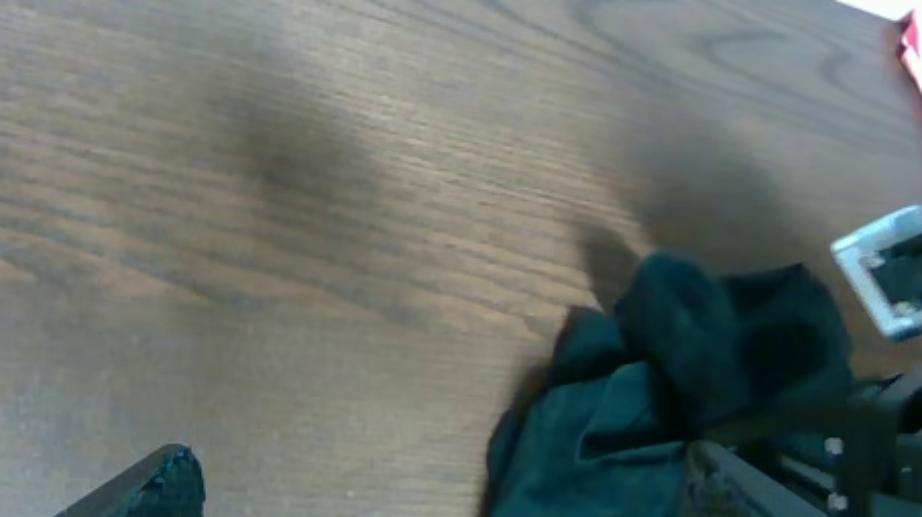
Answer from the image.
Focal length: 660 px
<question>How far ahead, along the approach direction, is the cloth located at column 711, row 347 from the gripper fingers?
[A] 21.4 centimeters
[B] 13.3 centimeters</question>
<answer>A</answer>
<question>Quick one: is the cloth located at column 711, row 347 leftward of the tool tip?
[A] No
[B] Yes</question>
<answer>A</answer>
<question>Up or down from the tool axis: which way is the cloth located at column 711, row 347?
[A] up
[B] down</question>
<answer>B</answer>
